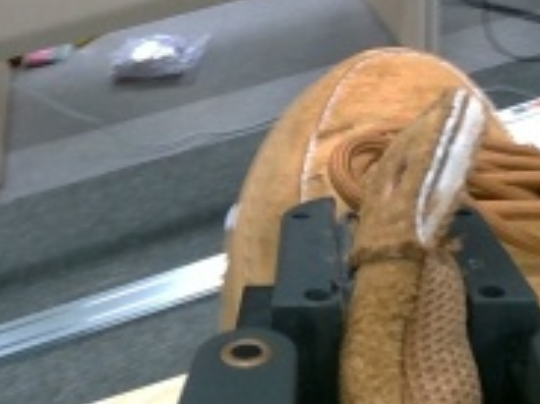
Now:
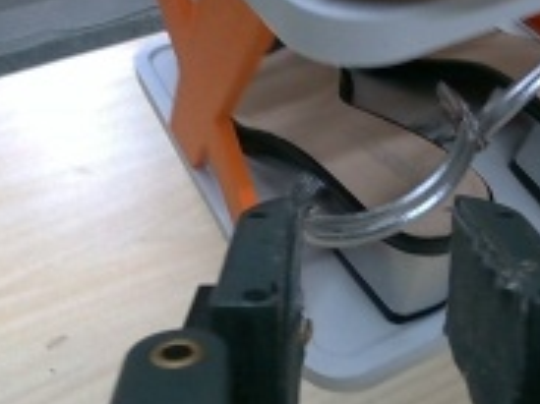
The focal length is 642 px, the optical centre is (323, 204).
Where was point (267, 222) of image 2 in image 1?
on the gripper
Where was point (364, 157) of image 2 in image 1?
out of view
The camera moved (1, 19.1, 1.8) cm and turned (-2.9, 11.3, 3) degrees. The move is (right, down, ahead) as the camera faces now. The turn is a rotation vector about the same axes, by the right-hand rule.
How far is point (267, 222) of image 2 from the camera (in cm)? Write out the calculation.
In image 1: it moves with the camera, so can't triangulate
Depth by eye: about 9.9 cm
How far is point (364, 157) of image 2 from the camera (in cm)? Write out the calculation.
In image 1: out of view, so can't triangulate
Depth by eye: about 26.9 cm
